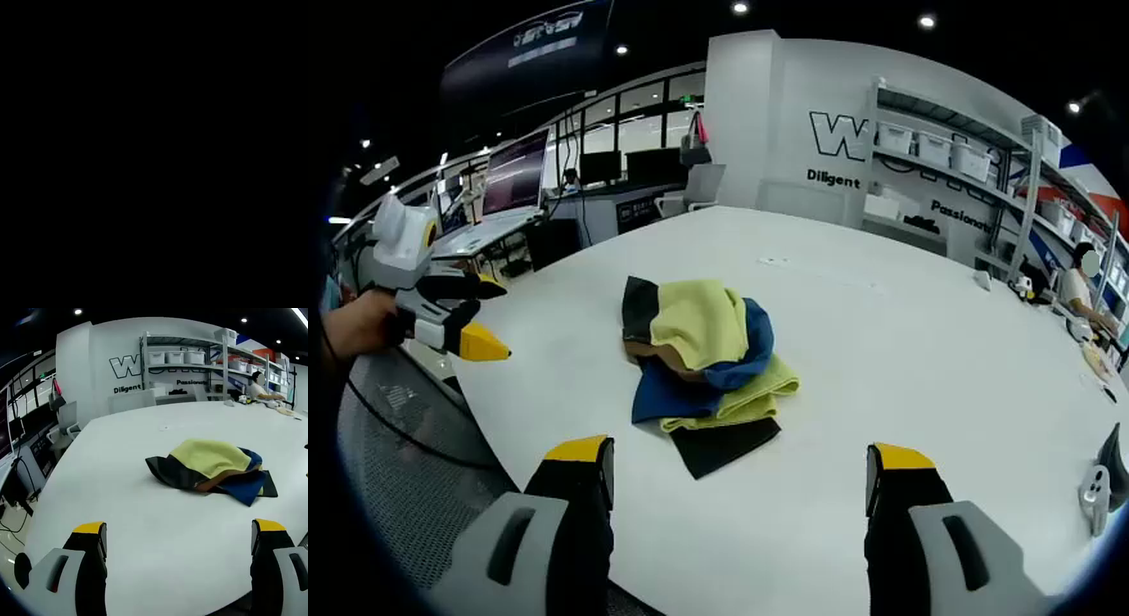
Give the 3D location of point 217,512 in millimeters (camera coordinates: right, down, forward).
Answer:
(107, 88, 205)

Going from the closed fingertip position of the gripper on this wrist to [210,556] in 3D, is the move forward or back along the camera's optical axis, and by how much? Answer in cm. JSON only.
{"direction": "forward", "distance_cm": 2.1}

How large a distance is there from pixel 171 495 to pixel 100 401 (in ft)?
8.715

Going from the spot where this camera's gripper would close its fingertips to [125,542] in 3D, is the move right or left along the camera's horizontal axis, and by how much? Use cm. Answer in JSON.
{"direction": "left", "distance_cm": 6.7}

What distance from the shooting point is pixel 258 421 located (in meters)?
0.587

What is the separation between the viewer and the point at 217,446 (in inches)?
11.18

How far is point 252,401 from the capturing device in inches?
38.99

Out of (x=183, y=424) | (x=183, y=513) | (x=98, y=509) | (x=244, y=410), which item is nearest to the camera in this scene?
(x=183, y=513)

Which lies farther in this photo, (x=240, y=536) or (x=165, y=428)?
(x=165, y=428)

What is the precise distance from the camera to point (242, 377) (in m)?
2.537

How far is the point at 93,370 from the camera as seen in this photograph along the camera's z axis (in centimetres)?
194.3

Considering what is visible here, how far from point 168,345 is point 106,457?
2.859m

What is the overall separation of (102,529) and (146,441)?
1.361 feet

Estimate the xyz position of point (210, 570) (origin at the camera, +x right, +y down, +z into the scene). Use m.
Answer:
(0.068, 0.146, 0.126)

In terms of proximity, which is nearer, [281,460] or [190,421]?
[281,460]

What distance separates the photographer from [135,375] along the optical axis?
2.268m

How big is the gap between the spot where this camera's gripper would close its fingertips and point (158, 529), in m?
0.097

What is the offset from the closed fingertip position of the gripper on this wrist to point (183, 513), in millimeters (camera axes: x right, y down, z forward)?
(31, 38, 95)

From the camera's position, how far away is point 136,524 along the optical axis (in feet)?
0.699

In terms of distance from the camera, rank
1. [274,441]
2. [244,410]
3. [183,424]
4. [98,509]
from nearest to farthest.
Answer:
[98,509] → [274,441] → [183,424] → [244,410]

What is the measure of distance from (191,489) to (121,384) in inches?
105.12

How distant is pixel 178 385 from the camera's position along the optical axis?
253.6 cm

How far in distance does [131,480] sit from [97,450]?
9.89 inches

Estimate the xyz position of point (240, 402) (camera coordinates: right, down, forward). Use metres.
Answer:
(0.855, -0.620, 1.088)

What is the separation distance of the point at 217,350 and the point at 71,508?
3.700 metres

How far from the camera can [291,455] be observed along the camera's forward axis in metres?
0.285

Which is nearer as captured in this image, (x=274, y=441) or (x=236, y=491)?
(x=236, y=491)
